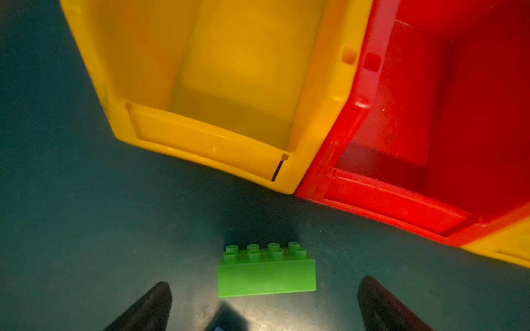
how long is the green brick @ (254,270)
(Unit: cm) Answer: 6.4 cm
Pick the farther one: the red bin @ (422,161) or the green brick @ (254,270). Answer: the red bin
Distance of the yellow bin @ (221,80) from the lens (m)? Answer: 0.155 m
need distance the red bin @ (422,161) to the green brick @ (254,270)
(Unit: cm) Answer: 16.7 cm
